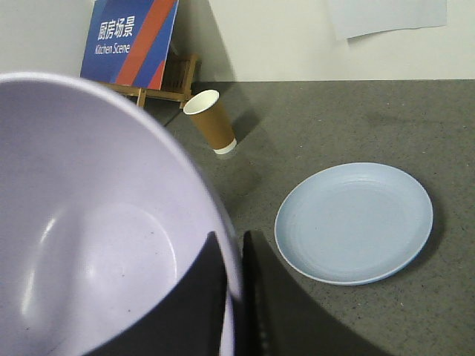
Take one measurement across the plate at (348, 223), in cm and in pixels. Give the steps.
True size ≈ 21.9 cm
Edges: (275, 223), (431, 223)
Apparent size = 431 - 275 = 156 px
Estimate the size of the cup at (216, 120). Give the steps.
True size ≈ 14.6 cm
Edges: (196, 95), (235, 145)
Apparent size = sqrt((235 - 196)^2 + (145 - 95)^2) = 63 px
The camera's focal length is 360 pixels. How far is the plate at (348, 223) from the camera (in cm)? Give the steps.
Distance from the camera = focal length * true size / apparent size = 360 * 21.9 / 156 = 50.5 cm
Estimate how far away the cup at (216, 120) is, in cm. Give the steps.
Distance from the camera = focal length * true size / apparent size = 360 * 14.6 / 63 = 83.4 cm
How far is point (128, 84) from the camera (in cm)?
105.3
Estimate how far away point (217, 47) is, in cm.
108.7
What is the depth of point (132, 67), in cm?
104.5
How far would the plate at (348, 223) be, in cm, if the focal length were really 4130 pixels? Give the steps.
Distance from the camera = focal length * true size / apparent size = 4130 * 21.9 / 156 = 579.8 cm
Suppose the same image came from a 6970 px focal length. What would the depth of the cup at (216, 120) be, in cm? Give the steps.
Distance from the camera = focal length * true size / apparent size = 6970 * 14.6 / 63 = 1615.3 cm
